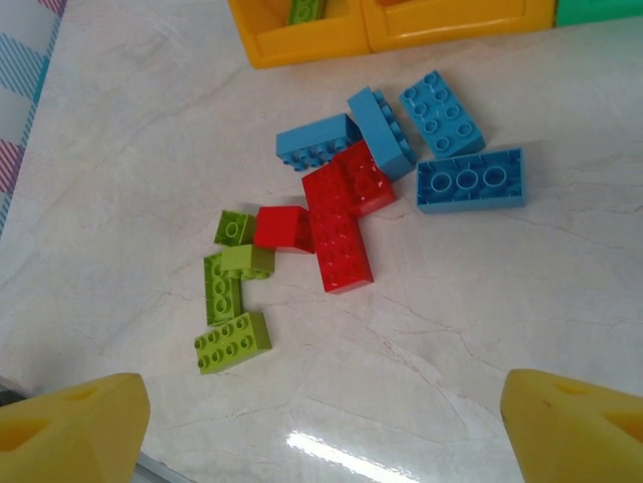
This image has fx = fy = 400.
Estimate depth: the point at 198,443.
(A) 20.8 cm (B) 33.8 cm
(B)
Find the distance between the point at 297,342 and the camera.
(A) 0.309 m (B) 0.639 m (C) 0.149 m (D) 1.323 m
(A)
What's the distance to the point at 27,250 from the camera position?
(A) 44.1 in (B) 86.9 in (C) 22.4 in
(C)
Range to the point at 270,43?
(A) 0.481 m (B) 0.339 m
(B)
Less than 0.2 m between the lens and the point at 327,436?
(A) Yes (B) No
(B)
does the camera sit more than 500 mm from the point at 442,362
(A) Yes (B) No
(B)
